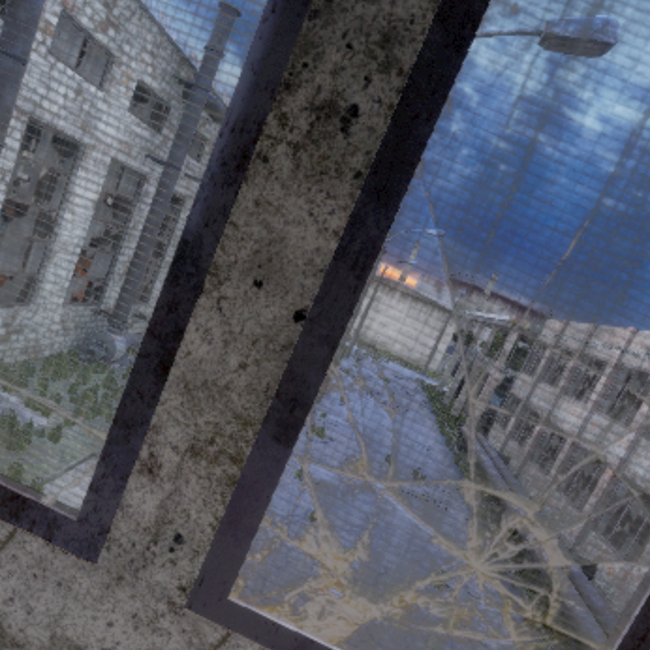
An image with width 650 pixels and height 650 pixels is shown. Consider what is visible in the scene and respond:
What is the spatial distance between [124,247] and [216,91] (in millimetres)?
7369

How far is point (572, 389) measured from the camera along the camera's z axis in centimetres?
2903

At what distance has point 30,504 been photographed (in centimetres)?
117

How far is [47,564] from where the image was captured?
1.17 metres

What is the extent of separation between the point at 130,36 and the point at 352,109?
19492 mm

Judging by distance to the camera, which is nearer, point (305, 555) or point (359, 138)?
point (359, 138)

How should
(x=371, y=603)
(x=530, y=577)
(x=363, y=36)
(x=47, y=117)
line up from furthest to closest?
(x=530, y=577) → (x=47, y=117) → (x=371, y=603) → (x=363, y=36)

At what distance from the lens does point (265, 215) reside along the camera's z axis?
1.10 metres

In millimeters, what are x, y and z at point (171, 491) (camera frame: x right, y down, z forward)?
(-303, 330, 1136)

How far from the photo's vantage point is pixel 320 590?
12444mm

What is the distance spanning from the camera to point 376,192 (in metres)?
1.09

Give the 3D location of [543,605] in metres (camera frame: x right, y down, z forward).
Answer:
(6.29, 8.18, 16.93)

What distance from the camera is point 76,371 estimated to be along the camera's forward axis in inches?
771

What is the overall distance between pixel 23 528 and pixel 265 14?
109 centimetres

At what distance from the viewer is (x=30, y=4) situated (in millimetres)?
12073

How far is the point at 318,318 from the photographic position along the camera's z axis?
1103 millimetres

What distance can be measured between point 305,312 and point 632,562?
2440 centimetres

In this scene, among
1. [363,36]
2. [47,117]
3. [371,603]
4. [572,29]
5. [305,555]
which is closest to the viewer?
[363,36]

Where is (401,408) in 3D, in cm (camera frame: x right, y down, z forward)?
(504, 587, 4069)

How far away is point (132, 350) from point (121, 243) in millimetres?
4189

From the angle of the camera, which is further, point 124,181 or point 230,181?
point 124,181

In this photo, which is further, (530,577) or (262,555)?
(530,577)

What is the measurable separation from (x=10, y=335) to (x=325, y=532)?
10.9 meters
